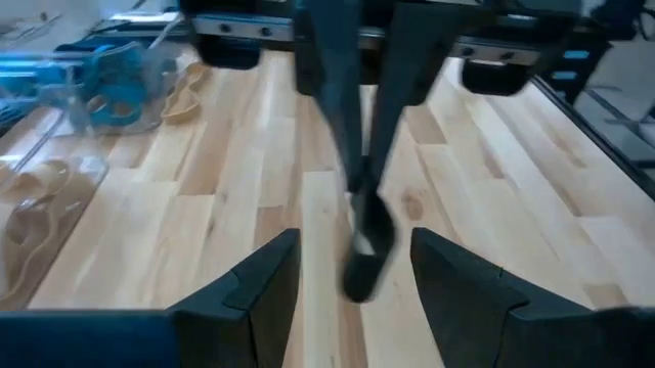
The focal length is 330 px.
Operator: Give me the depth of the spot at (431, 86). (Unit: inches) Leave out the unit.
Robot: 6.6
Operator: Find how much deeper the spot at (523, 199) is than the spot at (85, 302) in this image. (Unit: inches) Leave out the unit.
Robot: 3.3
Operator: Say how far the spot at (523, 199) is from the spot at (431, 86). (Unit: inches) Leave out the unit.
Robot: 9.1
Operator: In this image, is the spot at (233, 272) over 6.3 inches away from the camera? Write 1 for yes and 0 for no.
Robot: 0
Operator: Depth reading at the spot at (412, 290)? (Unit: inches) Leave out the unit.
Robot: 10.3
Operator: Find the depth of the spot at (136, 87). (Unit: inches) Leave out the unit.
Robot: 16.3
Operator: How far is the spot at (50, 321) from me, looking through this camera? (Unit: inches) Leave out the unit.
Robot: 1.4
